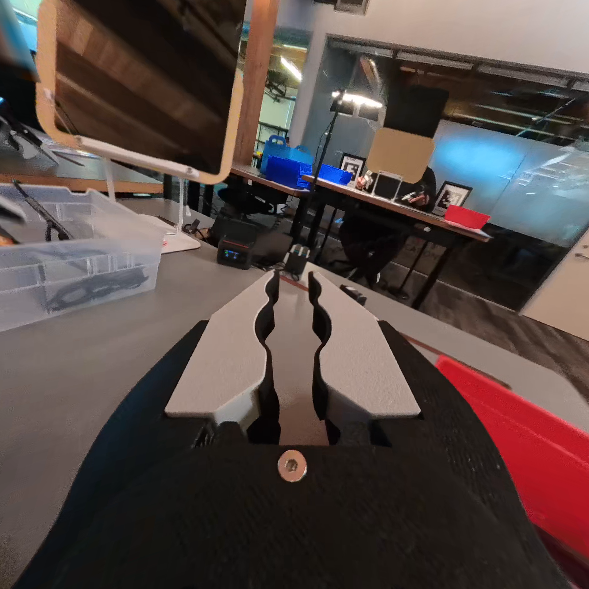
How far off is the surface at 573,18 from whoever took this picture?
Approximately 92.1 inches.

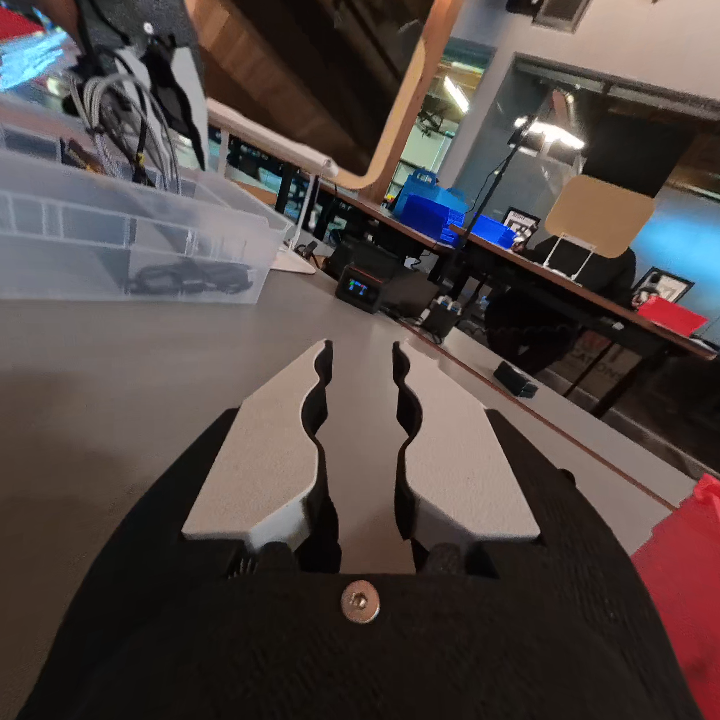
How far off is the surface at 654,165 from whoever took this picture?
Approximately 47.2 inches.

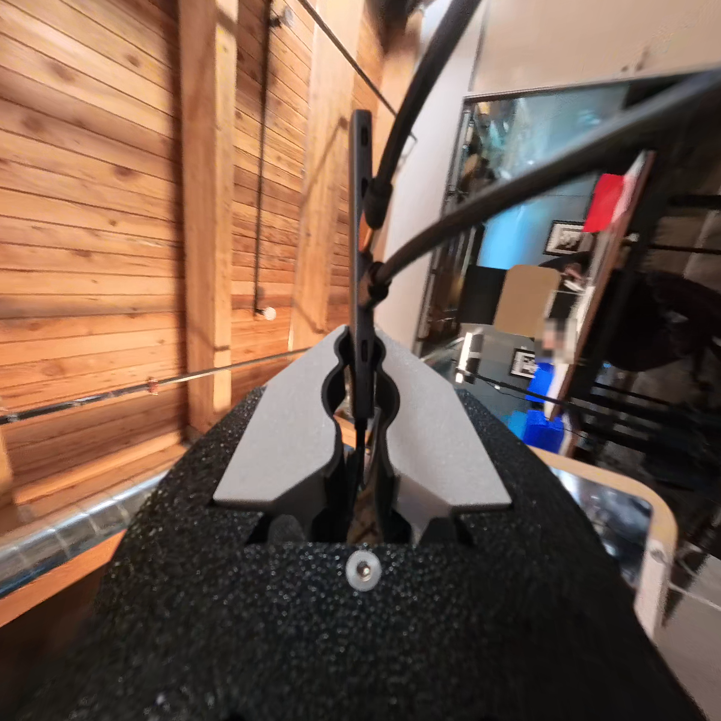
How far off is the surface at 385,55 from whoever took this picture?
Approximately 141.9 inches.

